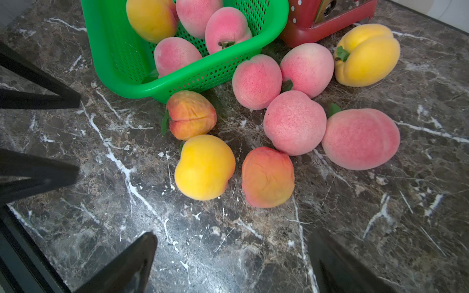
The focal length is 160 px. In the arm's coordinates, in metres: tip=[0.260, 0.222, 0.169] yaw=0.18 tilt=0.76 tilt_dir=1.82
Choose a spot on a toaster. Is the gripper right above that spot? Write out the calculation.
Toaster: at (299, 30)
Spot straight below the gripper: (240, 214)
Gap right in the image ~ 0.095 m
Gap up in the image ~ 0.258 m
Image right, in the arm's axes = (cos(yaw), sin(yaw)) = (cos(0.18), sin(0.18)) = (0.984, 0.179)
Image up, in the arm's axes = (-sin(yaw), cos(yaw)) = (-0.179, 0.984)
Move = gap right * image right + gap up * image up = 0.095 * (0.984, 0.179) + 0.258 * (-0.179, 0.984) = (0.047, 0.271) m
Goal = tip + move = (0.260, 0.222) + (0.047, 0.271) = (0.307, 0.493) m
Length of the move = sqrt(0.047**2 + 0.271**2) = 0.275 m
Lined up (within 0.02 m)? 0.275 >= 0.02, so no
